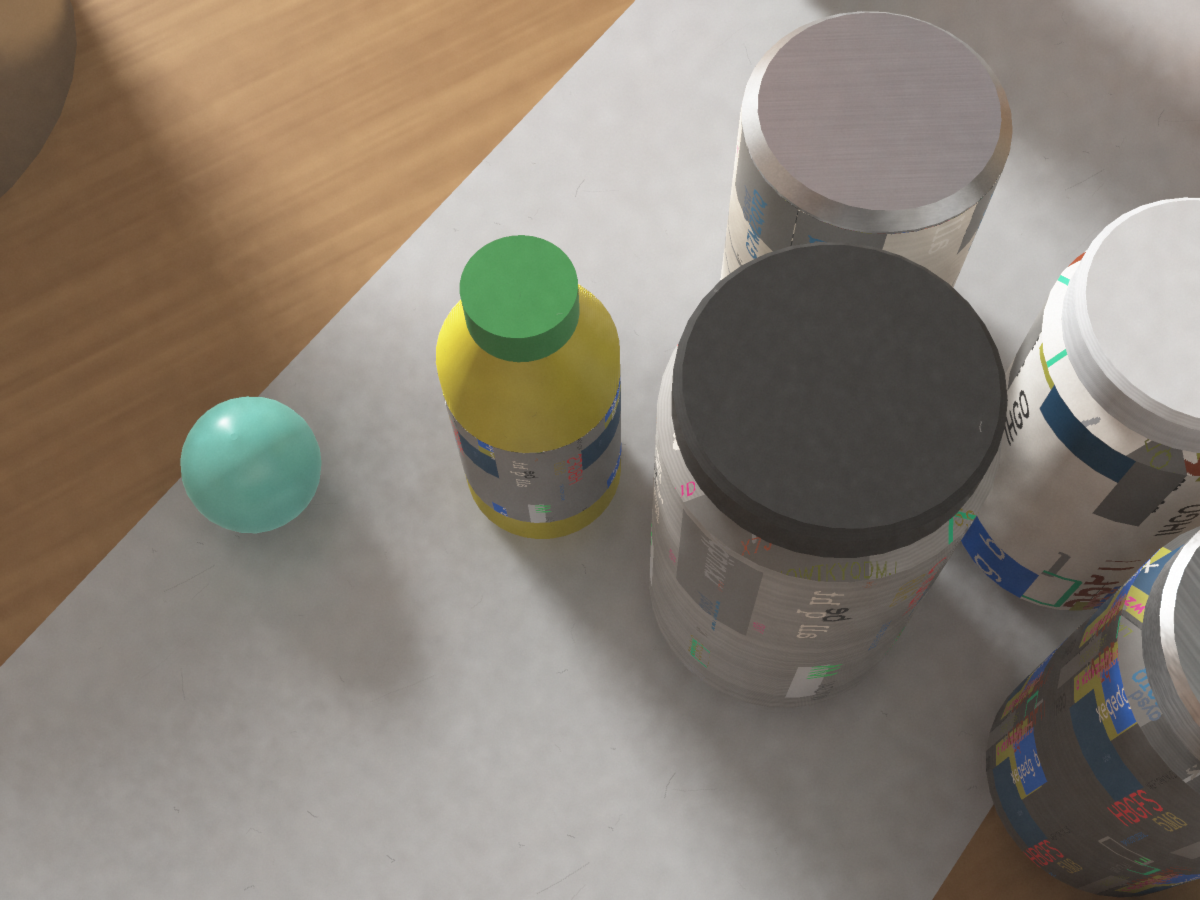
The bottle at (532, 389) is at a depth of 0.364 metres.
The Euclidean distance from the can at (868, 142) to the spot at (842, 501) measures 0.124 metres.
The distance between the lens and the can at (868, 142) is 0.374 metres.
